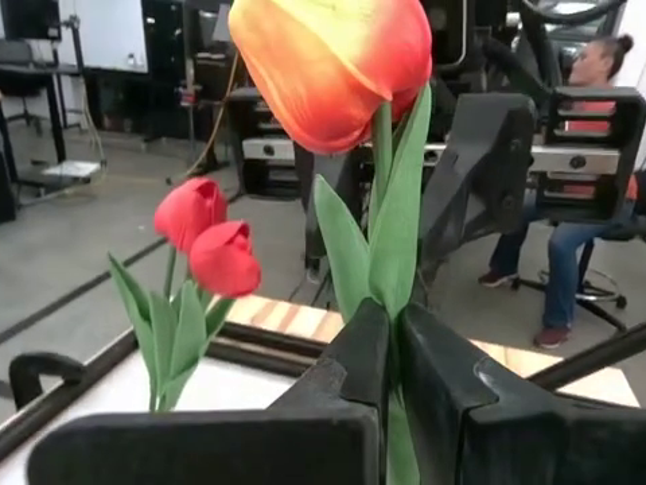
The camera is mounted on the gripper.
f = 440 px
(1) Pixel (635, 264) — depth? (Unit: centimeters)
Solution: ~312.4 centimeters
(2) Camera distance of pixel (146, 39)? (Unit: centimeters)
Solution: ~497.4 centimeters
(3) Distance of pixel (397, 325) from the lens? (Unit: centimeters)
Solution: ~9.4 centimeters
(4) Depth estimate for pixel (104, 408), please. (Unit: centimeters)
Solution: ~53.9 centimeters
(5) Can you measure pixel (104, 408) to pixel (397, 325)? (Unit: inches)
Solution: ~21.9 inches
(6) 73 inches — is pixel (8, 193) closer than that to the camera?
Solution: Nope
